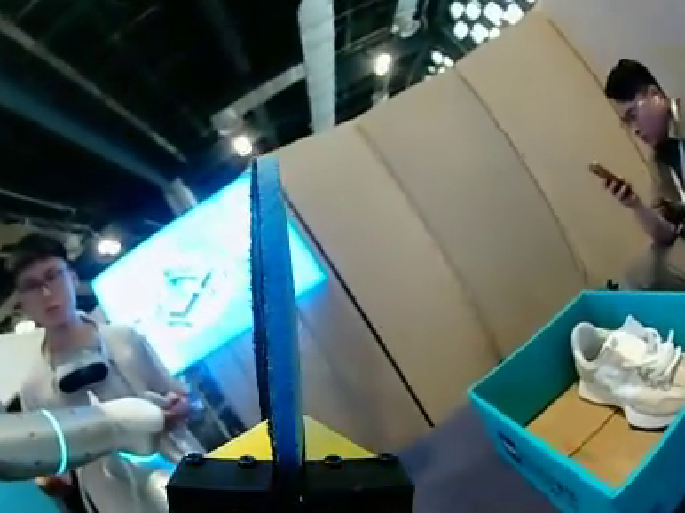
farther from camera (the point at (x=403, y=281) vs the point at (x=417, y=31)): the point at (x=417, y=31)
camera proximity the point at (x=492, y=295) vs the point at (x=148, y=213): the point at (x=492, y=295)
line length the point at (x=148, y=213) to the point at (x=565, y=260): 5.34 m
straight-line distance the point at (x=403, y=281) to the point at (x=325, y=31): 4.02 m
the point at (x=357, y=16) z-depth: 4.67 m
